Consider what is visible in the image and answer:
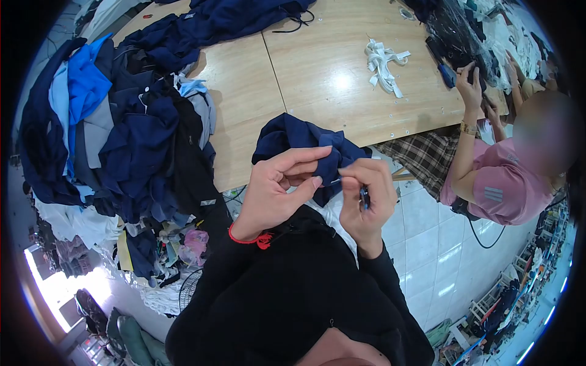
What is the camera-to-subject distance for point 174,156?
0.419 m

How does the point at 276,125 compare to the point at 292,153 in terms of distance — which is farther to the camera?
the point at 276,125

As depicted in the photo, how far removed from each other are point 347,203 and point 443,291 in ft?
8.545

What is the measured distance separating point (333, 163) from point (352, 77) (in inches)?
15.63

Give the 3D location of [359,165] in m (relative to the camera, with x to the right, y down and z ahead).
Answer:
(0.085, -0.021, 0.238)

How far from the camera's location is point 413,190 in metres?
1.338

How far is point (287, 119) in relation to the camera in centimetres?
42.2

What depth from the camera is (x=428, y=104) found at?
0.487 meters

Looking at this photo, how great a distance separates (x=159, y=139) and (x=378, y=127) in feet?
2.020

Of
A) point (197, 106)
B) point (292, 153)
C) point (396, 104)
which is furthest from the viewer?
point (396, 104)

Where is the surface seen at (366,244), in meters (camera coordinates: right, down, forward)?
(0.117, 0.103, 0.282)

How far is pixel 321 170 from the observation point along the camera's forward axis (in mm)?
254

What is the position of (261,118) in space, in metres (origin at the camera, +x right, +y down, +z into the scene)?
(-0.097, -0.181, 0.511)

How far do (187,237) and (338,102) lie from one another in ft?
3.193

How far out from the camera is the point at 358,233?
259 millimetres

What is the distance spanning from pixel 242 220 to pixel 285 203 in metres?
0.072

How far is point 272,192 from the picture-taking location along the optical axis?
0.243 m

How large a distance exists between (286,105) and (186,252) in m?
0.903

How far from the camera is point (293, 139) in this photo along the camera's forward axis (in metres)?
0.415

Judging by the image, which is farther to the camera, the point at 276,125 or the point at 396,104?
the point at 396,104

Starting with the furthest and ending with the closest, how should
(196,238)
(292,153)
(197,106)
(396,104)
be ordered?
1. (196,238)
2. (396,104)
3. (197,106)
4. (292,153)

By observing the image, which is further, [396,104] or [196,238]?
[196,238]

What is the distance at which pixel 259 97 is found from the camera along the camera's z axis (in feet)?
1.664
